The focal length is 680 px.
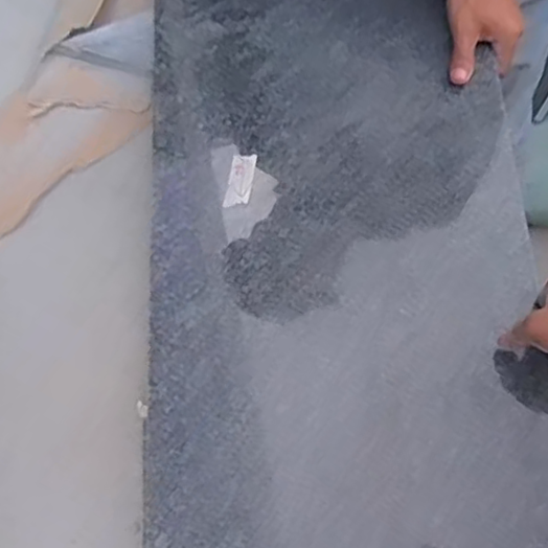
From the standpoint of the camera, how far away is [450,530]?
0.517 meters

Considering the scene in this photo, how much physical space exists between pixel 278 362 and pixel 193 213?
0.182 m

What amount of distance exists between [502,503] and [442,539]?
0.056m

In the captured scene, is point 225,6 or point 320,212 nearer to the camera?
point 320,212

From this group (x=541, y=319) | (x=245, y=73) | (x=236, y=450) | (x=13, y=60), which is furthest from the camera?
(x=13, y=60)

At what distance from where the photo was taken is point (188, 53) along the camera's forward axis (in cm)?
78.6

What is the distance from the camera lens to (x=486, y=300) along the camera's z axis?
599 millimetres

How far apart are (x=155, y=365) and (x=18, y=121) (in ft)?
1.176

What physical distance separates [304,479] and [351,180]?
0.296 m

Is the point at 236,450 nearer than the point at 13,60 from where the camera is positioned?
Yes

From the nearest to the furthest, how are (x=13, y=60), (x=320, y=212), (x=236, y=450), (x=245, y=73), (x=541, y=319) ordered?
(x=541, y=319) < (x=236, y=450) < (x=320, y=212) < (x=245, y=73) < (x=13, y=60)

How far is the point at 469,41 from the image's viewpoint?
0.696m

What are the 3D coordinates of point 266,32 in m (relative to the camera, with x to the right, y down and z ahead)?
(-0.005, -0.259, 0.783)

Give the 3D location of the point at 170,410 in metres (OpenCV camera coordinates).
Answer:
(-0.091, 0.123, 0.610)

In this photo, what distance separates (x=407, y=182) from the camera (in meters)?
0.669

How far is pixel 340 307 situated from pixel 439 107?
0.773 feet

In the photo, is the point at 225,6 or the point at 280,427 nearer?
the point at 280,427

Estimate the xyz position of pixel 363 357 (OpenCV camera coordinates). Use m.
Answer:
(0.080, 0.075, 0.596)

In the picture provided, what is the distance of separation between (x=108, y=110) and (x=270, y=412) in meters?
0.417

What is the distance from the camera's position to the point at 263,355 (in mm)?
613

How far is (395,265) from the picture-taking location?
0.633 m

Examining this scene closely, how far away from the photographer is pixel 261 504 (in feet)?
1.824

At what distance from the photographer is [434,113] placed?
0.693 metres
